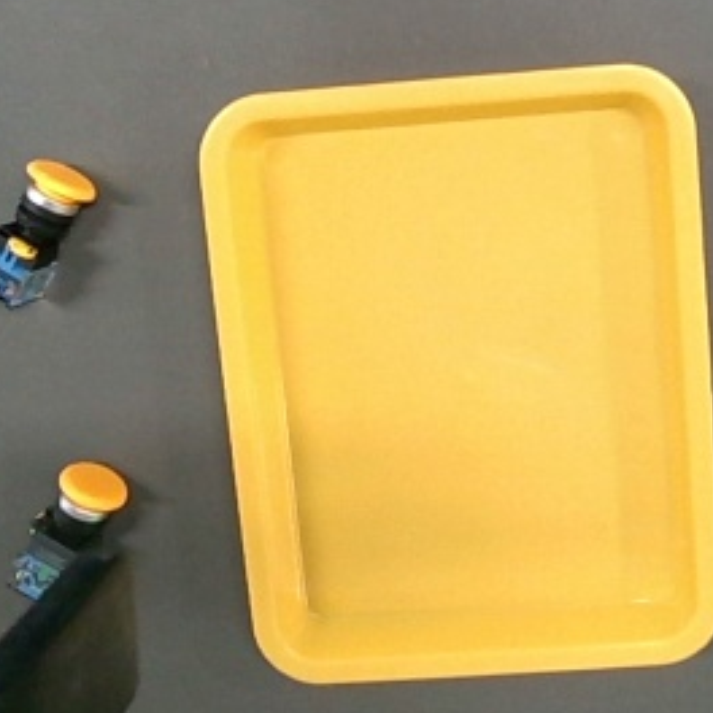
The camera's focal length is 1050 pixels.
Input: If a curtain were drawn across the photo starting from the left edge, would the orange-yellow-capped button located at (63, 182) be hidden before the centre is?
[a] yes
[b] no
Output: a
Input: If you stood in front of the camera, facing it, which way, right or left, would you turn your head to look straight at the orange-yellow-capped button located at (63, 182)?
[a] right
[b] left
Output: a
